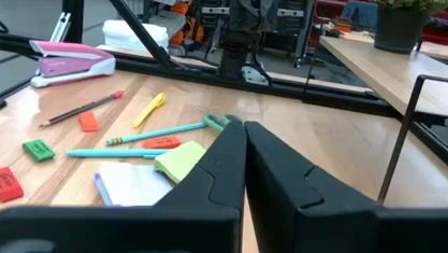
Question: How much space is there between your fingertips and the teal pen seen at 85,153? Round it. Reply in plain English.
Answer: Distance from the claw tips to the teal pen seen at 85,153 is estimated at 36 cm.

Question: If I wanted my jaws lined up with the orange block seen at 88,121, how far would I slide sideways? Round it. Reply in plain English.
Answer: I need to move sideways to line up with the orange block seen at 88,121, and the move is 19 cm to the left.

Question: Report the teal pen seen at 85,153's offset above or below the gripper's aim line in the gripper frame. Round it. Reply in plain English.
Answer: For the arm to point straight at the teal pen seen at 85,153, its up/down shift in the gripper's own frame is 18 cm down.

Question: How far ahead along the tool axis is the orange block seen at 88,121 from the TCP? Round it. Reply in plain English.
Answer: Ignoring sideways offset, the orange block seen at 88,121 is ahead of the fingertips along the gripper's pointing direction by 36 cm.

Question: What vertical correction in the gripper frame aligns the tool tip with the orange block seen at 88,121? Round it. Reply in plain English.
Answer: For the arm to point straight at the orange block seen at 88,121, its up/down shift in the tool frame is 19 cm down.

